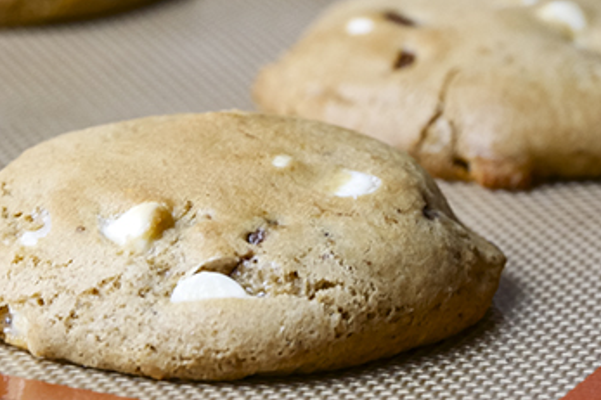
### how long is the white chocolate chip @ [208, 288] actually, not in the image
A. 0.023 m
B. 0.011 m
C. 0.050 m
B

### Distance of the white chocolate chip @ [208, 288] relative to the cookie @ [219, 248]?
0.007 m

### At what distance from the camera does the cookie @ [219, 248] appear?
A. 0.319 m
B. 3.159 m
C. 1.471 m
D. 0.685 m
A

